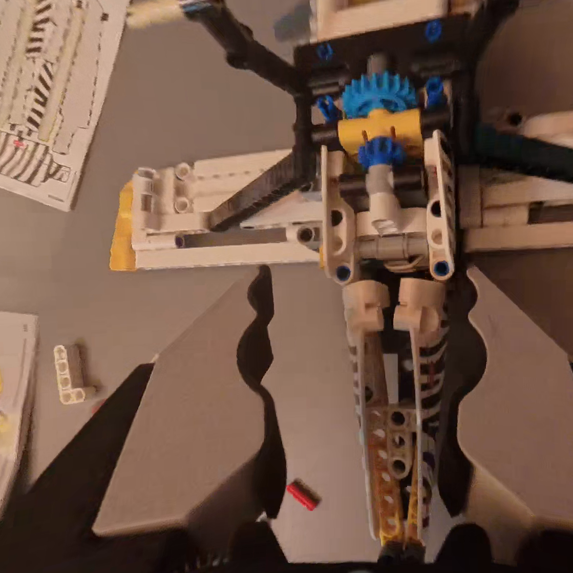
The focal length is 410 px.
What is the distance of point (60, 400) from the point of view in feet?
0.821

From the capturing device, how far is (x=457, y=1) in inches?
4.99

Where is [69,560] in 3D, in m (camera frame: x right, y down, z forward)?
(-0.029, 0.038, 0.062)

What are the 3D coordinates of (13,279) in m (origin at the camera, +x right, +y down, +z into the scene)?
(-0.149, -0.002, 0.272)

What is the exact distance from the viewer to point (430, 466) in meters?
0.123

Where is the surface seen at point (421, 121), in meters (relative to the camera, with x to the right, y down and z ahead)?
(0.039, -0.046, 0.115)

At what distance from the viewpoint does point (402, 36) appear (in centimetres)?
12.1

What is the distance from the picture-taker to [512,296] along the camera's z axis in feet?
0.493

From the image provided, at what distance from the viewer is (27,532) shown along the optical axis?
67mm

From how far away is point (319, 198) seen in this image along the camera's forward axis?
0.164m

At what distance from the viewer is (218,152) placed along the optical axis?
217mm

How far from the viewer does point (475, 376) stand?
0.308 feet
